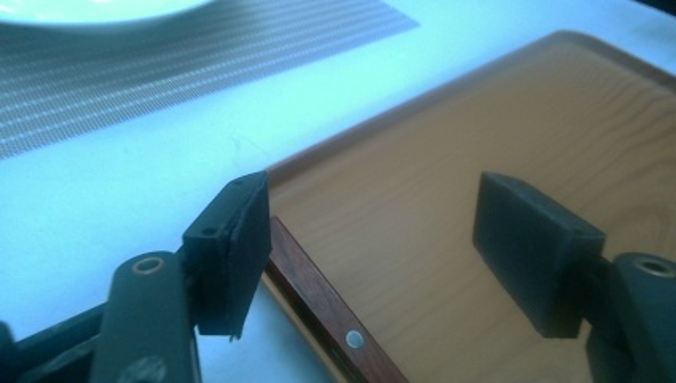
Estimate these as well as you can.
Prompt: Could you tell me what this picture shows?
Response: Two dark gripper fingers are seen over a pale surface with a brown wood-grain tray, a dark wooden handle with a metal rivet at the tray's edge, and part of a pale dish on a striped grey placemat.

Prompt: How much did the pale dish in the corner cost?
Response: I can't tell its price from the photo.

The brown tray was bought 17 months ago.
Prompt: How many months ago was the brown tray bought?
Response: The brown tray was bought 17 months ago.

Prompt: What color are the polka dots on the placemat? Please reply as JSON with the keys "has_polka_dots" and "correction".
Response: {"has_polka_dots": false, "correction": "The placemat has stripes, not polka dots."}

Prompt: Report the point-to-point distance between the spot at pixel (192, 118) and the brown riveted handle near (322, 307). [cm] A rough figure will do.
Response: Looks like 14 centimeters.

